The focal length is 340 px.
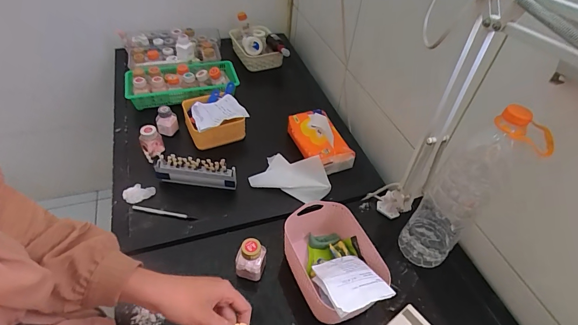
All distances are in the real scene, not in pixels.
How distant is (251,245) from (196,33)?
107.9 centimetres

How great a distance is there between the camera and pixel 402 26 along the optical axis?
2.728 feet

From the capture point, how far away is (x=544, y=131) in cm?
44.3

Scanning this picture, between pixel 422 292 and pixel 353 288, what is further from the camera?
pixel 422 292

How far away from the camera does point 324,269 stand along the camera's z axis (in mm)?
521

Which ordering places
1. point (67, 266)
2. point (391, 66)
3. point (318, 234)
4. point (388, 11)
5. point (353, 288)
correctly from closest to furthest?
point (67, 266), point (353, 288), point (318, 234), point (388, 11), point (391, 66)

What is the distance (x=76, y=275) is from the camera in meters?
0.350

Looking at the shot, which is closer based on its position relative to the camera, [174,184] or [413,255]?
[413,255]

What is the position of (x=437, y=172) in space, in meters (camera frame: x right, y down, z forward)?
(0.236, 0.016, 0.542)

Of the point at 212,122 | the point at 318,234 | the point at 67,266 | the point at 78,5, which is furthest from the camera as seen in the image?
the point at 78,5

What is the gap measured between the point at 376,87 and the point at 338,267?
0.835m

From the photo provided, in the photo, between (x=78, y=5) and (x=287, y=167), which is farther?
(x=78, y=5)

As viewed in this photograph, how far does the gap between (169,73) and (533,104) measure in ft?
3.030

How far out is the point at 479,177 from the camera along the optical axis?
0.468 metres

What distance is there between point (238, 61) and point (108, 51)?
51.6cm

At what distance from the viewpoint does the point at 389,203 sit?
26.82 inches

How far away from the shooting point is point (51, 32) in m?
1.382

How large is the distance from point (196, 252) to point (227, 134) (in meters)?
0.354

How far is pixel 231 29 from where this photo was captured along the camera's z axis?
1.372 m

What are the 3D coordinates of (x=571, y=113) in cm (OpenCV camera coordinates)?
(38.4, -6.7, 46.2)

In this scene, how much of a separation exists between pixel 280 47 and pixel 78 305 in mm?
1004

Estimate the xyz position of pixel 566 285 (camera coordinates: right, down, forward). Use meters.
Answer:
(0.463, 0.206, 0.566)

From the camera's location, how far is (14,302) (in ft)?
0.799
